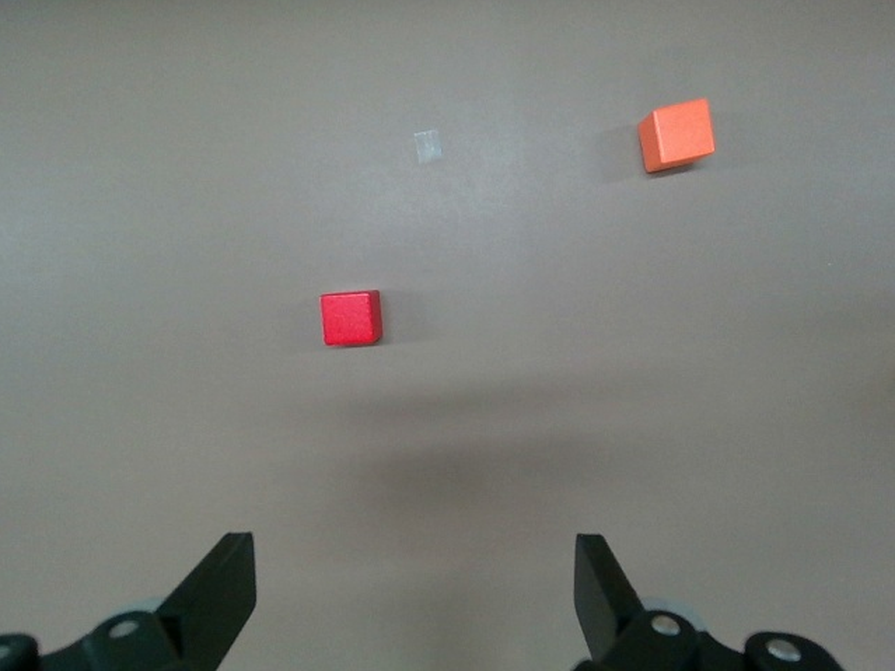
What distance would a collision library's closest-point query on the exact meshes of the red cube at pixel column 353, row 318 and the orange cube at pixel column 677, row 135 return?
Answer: 28.4 centimetres
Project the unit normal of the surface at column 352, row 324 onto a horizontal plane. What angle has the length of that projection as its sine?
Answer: 1 deg
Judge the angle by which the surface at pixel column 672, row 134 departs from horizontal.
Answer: 2 deg
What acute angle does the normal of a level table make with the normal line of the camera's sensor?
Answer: 7 deg
